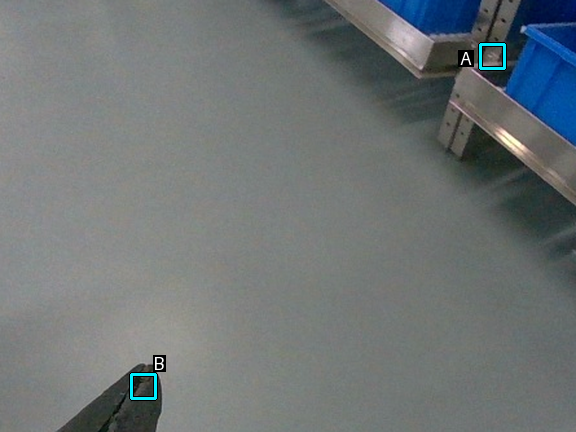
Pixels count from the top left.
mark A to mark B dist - 143 centimetres
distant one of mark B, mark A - Mark A
